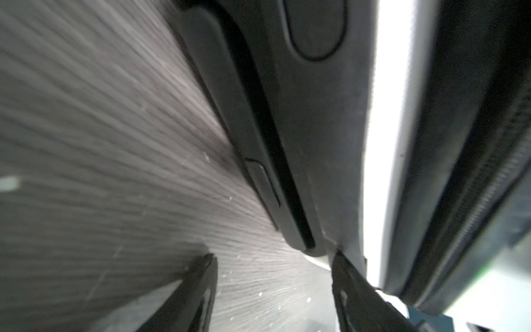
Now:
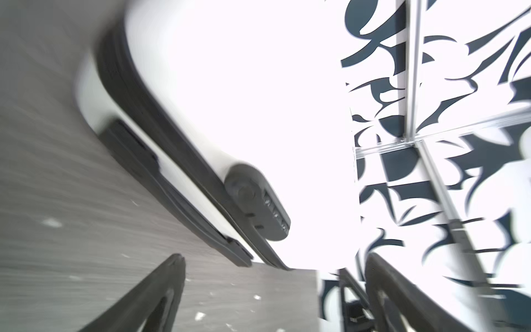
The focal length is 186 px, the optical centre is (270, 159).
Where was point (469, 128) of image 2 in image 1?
out of view
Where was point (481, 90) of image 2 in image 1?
out of view
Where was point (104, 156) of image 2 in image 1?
[162, 31]
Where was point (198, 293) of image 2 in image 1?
[266, 317]
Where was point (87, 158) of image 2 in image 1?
[123, 17]
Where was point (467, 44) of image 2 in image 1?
out of view
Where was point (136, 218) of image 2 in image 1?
[207, 196]
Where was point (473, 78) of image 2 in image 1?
out of view
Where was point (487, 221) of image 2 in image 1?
out of view
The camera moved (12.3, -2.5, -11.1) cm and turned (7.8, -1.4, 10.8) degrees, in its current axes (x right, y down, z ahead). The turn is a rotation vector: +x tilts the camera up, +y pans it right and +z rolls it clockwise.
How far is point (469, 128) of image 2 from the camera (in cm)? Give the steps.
Match in image 1: out of view, so can't triangulate
Depth by eye ≈ 69.6 cm
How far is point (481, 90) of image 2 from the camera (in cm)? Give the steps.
Match in image 1: out of view, so can't triangulate
Depth by eye ≈ 58.7 cm
